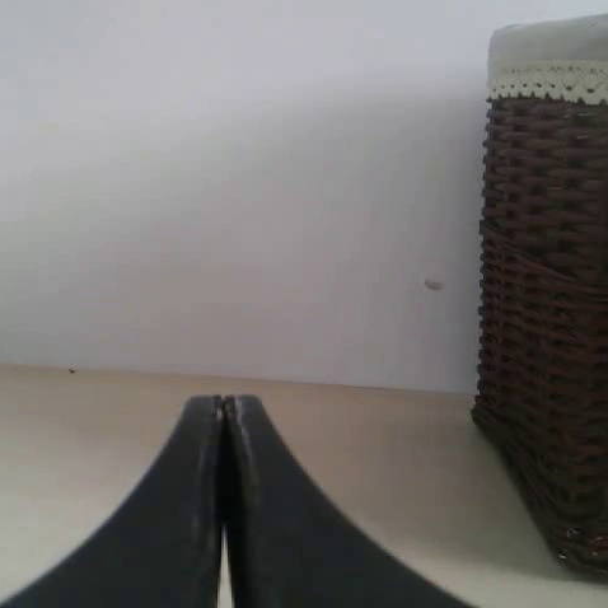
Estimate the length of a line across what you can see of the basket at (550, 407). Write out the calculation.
True size ≈ 30.1 cm
Opposite edges: (550, 99), (550, 545)
Size in pixels = 545 - 99 = 446 px
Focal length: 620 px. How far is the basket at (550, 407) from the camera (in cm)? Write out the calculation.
Depth = focal length * true size / size in pixels = 620 * 30.1 / 446 = 41.8 cm
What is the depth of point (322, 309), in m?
0.652
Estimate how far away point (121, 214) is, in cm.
65.0
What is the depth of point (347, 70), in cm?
57.4
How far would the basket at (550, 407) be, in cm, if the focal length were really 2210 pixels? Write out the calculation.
Depth = focal length * true size / size in pixels = 2210 * 30.1 / 446 = 149.2 cm
